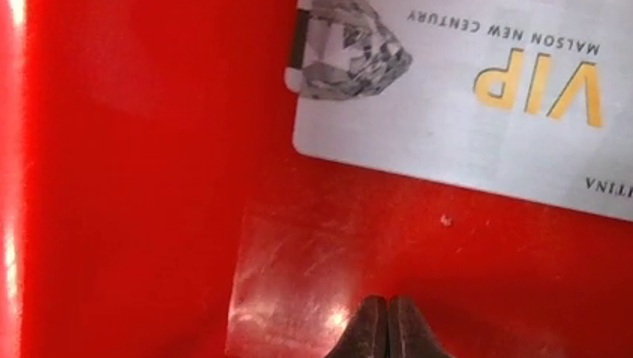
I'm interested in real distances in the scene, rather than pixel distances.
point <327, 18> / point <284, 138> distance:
1.1 inches
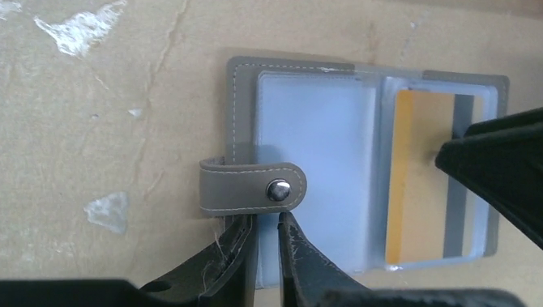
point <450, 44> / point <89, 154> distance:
7.0 inches
